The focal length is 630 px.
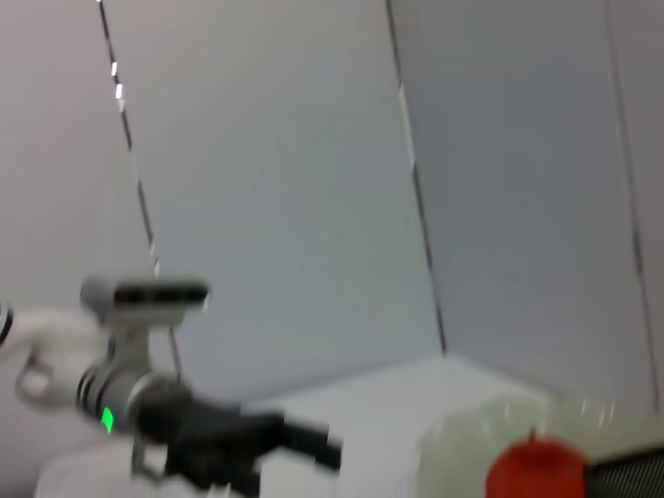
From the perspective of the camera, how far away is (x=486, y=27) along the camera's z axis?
767mm

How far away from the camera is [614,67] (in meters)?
0.599

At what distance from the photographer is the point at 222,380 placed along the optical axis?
92.1 cm

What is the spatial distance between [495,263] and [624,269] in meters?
0.223

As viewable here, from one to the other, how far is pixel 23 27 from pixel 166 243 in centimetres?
32.4

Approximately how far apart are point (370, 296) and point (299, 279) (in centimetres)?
11.9

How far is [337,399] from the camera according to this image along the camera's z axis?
0.826 m

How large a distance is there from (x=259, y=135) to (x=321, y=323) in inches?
11.64

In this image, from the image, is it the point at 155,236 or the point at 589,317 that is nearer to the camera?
the point at 589,317

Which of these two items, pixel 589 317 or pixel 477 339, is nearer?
pixel 589 317

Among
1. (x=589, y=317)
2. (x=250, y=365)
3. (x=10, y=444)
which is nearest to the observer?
(x=589, y=317)

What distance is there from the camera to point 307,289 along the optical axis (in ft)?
3.111

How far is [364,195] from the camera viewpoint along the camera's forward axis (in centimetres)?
96.2

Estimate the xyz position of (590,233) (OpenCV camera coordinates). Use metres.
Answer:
(0.268, -0.018, 0.674)

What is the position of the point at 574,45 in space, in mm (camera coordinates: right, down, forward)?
(238, -208, 641)

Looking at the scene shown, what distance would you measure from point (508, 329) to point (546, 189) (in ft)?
0.723

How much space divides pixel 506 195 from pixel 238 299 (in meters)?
0.405

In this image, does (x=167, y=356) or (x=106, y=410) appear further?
(x=167, y=356)

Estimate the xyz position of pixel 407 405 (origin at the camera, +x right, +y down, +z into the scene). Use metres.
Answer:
(0.083, 0.189, 0.767)

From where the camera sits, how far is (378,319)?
98.6 cm

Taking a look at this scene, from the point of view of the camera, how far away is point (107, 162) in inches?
33.34

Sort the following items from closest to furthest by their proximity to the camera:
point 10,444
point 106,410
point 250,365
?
1. point 106,410
2. point 10,444
3. point 250,365

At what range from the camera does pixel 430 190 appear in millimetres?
967
